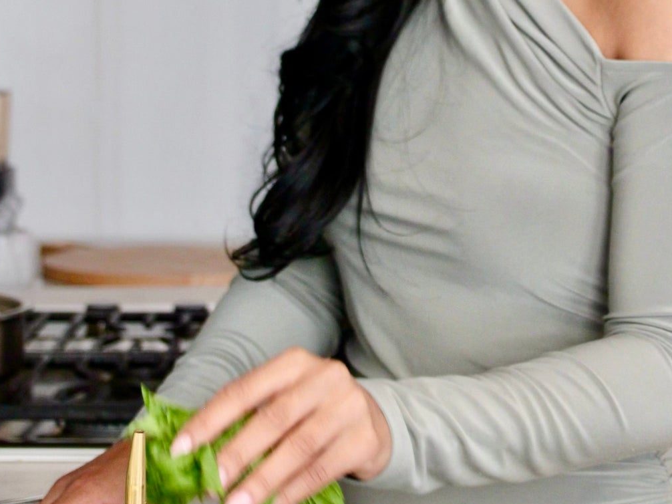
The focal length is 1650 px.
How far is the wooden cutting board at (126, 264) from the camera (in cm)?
272.5
